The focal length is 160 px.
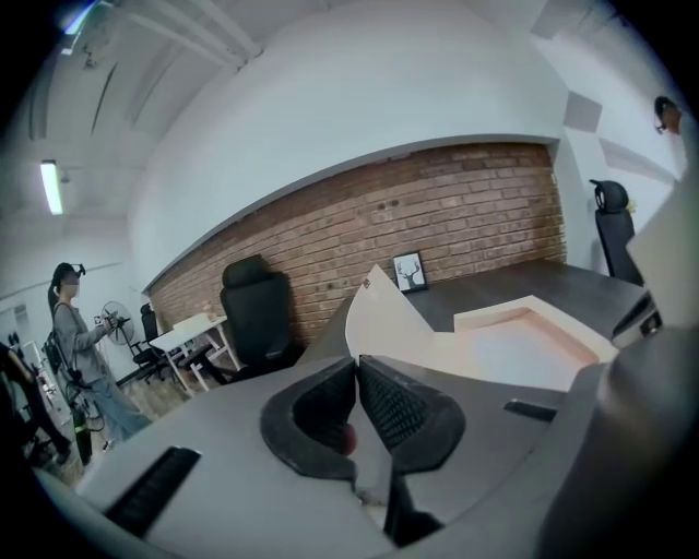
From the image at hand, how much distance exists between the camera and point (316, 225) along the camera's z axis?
0.869 meters

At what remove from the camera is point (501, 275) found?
602 mm

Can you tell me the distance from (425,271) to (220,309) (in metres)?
1.678

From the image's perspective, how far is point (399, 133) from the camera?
0.553 meters

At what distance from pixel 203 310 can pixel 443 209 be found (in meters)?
1.856

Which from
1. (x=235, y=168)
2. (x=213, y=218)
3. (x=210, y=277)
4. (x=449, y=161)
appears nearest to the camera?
(x=449, y=161)

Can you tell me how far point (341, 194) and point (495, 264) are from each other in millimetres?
885

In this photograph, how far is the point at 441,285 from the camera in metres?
0.721

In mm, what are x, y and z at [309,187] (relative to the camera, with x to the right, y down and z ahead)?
(-239, -501, 825)

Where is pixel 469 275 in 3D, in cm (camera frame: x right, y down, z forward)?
(59.0, -1.0, 73.5)

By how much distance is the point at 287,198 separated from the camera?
0.866 meters

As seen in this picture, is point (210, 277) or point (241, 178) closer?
point (241, 178)

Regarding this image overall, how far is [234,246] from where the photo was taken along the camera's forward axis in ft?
3.418

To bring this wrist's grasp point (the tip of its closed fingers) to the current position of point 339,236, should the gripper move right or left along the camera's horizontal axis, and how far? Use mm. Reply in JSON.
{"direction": "left", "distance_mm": 81}

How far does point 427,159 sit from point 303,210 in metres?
0.706

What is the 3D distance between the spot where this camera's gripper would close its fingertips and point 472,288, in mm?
679

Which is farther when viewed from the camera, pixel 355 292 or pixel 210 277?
pixel 210 277

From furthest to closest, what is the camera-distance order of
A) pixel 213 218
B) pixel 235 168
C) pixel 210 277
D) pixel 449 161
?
pixel 210 277 → pixel 213 218 → pixel 235 168 → pixel 449 161

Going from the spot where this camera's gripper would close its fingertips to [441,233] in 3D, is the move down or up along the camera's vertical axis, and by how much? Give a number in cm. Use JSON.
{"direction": "up", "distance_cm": 27.3}

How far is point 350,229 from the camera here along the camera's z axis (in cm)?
83.5

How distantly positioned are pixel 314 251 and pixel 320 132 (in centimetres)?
61.4

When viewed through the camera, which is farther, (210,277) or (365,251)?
(210,277)

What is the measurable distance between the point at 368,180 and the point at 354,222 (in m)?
0.224

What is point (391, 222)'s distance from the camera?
780mm

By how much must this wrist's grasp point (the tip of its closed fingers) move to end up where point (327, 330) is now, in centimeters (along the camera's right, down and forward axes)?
(-10.4, 14.2, 47.8)

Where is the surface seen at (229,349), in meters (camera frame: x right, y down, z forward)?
(-1.042, 0.614, 1.135)

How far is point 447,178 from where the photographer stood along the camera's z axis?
0.666 meters
